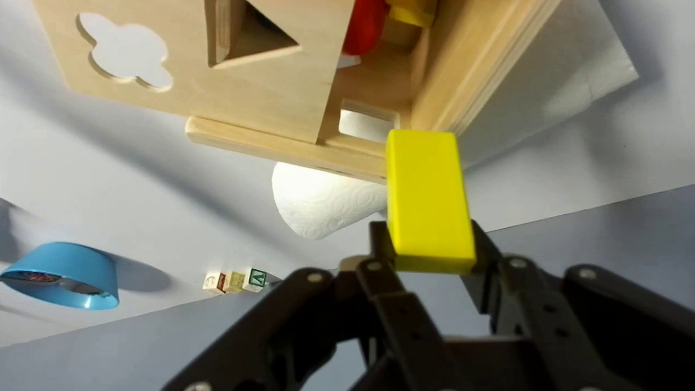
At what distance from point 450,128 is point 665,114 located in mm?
287

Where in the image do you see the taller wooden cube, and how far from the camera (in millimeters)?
(266,80), 200 millimeters

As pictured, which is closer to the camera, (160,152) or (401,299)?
(401,299)

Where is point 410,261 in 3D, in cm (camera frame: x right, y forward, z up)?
(2.4, 15.2, -2.5)

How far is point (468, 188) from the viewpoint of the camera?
47.8cm

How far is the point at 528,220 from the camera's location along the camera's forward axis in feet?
1.72

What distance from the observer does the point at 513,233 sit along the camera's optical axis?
53.4 centimetres

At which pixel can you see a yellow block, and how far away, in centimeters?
[429,190], 16.5 centimeters

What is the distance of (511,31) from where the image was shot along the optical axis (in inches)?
6.31

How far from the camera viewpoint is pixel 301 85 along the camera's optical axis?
20.1 centimetres

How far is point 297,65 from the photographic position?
192 millimetres

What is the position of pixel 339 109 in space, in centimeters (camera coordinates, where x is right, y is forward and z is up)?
(-0.5, 25.7, 5.5)

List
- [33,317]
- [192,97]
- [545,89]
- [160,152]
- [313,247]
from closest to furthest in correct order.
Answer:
[192,97] < [545,89] < [160,152] < [313,247] < [33,317]

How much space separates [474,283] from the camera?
147 mm

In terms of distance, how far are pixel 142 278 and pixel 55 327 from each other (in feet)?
1.75

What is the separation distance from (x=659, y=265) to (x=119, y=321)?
3.603ft

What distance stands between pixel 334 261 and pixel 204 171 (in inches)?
10.68

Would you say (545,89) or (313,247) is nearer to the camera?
(545,89)

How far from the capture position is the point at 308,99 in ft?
0.69
